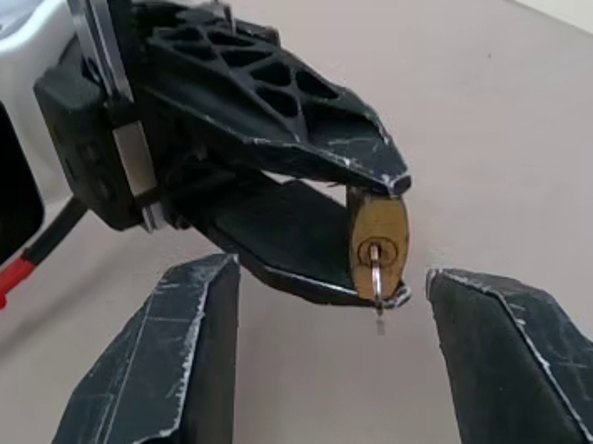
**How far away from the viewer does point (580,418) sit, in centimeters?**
Around 6.4 cm

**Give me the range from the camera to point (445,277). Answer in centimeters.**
Around 11.2 cm

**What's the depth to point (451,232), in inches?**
Around 10.5 in

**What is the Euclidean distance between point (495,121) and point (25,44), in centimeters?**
Around 21.8 cm

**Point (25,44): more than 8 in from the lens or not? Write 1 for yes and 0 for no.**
0

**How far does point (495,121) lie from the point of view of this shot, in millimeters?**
Around 312 mm

